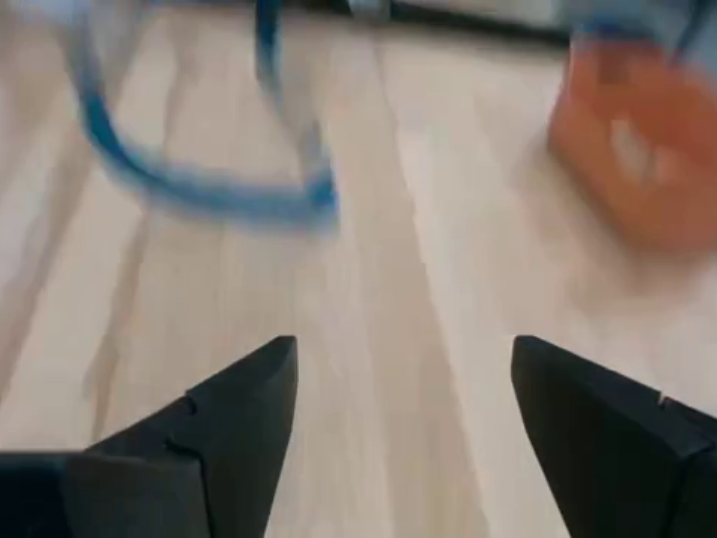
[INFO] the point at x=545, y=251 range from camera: 37.5 centimeters
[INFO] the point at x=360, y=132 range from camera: 42.7 centimeters
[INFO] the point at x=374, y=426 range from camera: 25.6 centimeters
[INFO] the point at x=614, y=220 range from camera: 40.3 centimeters
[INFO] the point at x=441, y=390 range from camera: 27.8 centimeters
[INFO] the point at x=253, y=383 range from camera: 8.0 centimeters
